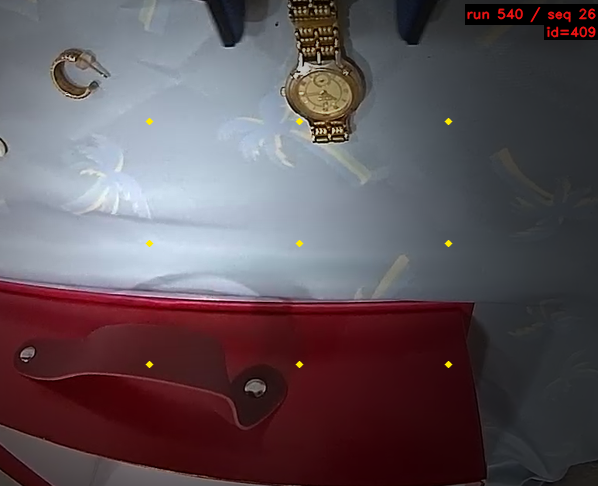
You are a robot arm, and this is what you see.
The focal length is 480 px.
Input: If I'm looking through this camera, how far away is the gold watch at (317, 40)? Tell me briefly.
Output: 11.8 cm from the camera.
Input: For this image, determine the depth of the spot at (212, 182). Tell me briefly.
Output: Estimated at 17.4 cm.
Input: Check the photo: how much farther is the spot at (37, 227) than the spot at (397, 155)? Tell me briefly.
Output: 5.5 cm.
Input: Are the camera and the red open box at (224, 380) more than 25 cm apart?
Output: no
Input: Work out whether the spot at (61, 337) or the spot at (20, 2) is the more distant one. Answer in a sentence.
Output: That would be the spot at (61, 337).
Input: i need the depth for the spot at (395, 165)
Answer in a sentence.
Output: It's 15.9 cm away.
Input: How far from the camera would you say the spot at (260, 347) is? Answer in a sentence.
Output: The camera is 22.0 cm from the spot at (260, 347).
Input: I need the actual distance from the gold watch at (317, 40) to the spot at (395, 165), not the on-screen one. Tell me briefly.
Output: 5.7 cm
